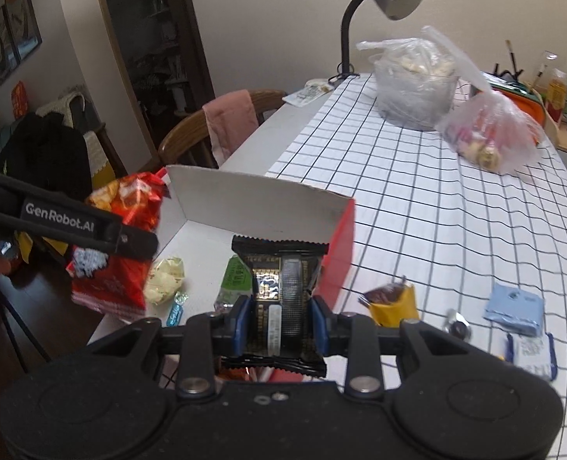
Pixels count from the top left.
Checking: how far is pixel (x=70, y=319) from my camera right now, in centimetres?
About 118.6 cm.

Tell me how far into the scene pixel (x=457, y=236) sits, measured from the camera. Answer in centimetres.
About 36.8 cm.

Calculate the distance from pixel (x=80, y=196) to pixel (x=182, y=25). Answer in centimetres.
About 178.8 cm.

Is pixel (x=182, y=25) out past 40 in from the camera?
Yes.

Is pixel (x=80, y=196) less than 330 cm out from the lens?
Yes.

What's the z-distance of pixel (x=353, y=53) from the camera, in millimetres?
About 833 mm.

